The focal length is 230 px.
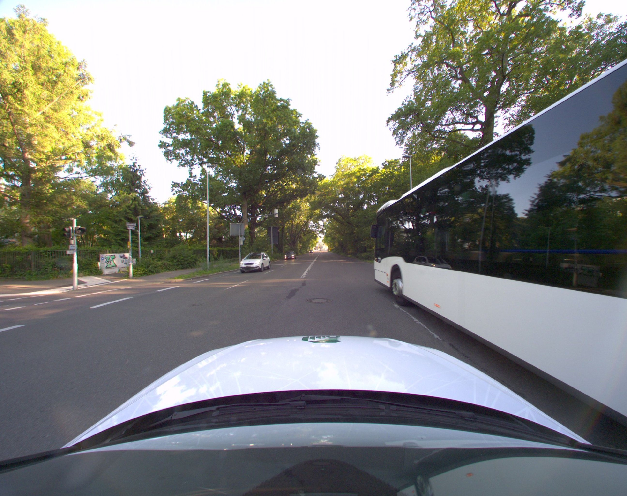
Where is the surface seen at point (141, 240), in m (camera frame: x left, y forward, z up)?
(16.62, 22.09, 0.53)

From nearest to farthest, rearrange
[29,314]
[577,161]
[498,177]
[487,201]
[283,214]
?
[498,177] → [577,161] → [487,201] → [29,314] → [283,214]

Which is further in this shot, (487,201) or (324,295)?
(324,295)

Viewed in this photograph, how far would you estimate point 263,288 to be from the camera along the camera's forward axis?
9.46 metres

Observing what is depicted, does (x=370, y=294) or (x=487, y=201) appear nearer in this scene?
(x=487, y=201)

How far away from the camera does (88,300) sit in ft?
27.3

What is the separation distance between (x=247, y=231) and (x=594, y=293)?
27.7 metres

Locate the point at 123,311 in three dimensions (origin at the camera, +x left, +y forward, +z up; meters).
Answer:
(5.45, 6.58, -1.79)

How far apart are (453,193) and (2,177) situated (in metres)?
27.9

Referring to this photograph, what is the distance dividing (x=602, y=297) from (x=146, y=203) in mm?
31520

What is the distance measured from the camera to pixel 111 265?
17.4 metres

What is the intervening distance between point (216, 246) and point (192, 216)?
6473 mm

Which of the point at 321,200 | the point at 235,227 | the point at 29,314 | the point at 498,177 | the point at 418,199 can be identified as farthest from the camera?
the point at 321,200

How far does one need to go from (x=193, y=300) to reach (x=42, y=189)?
18723 millimetres

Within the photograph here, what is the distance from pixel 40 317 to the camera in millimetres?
6170

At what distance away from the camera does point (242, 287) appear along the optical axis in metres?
9.87

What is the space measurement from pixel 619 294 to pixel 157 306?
346 inches

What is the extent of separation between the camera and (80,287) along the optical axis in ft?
40.2

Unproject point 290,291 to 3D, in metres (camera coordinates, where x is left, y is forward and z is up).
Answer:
(0.98, 8.45, -1.58)

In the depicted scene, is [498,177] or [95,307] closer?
[498,177]

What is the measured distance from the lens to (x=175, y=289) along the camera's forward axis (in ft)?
34.0

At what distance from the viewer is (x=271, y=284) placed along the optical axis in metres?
10.6

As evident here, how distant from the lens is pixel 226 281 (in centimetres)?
1268
